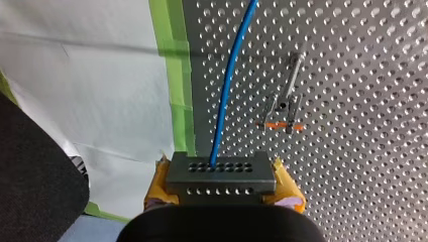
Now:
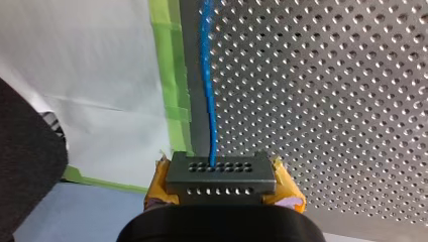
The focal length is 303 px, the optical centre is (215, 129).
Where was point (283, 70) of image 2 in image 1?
[268, 143]
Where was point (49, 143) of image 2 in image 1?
[75, 182]
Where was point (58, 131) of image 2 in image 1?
[82, 170]
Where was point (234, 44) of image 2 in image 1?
[231, 122]
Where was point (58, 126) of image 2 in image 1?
[83, 167]
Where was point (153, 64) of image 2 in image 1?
[168, 130]
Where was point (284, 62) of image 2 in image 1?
[268, 137]
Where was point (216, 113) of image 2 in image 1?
hidden
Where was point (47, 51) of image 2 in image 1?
[84, 112]
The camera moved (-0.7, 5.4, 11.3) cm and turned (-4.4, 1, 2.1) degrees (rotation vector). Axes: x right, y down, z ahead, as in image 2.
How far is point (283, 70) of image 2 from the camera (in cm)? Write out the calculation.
Match in image 1: (268, 143)
Lens distortion: small
Corrected for the turn = (268, 143) rotated by (4.4, -1, -2.1) degrees = (263, 118)
Disparity in y = 118 - 70 = 48 px
Pixels from centre = 118 - 129 = -11 px
Depth = (focal length · move down - pixels from centre · move ahead) / disparity = (303 · 5.4 - (-11) · 11.3) / 48 = (1636.2 - (-124.3)) / 48 = 1760.5 / 48 = 36.7 cm
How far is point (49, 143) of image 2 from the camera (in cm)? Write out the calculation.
Match in image 1: (75, 182)
Lens distortion: small
Corrected for the turn = (75, 182) rotated by (4.4, -1, -2.1) degrees = (72, 164)
Disparity in x = 72 - 49 = 23 px
Pixels from centre = 72 - 215 = -143 px
Depth = (focal length · move right - pixels from centre · move ahead) / disparity = (303 · (-0.7) - (-143) · 11.3) / 23 = (-212.1 - (-1615.9)) / 23 = 1403.8 / 23 = 61.0 cm
